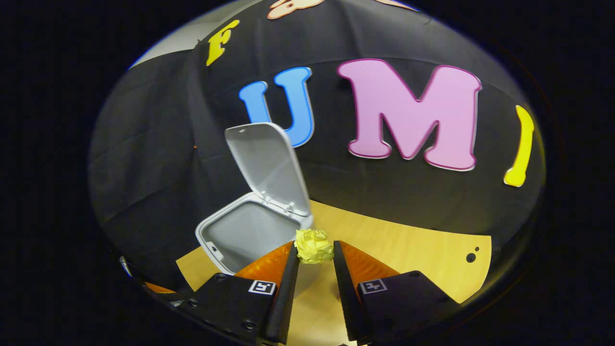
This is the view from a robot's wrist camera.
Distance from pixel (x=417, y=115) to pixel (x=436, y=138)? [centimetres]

About 7.8cm

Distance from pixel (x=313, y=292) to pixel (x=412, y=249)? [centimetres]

About 37.2cm

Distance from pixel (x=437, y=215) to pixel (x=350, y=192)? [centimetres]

About 35.0cm

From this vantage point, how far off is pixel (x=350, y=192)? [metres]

About 0.550m

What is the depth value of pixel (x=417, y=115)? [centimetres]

About 24.8cm

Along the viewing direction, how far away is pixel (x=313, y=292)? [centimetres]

About 35.9cm

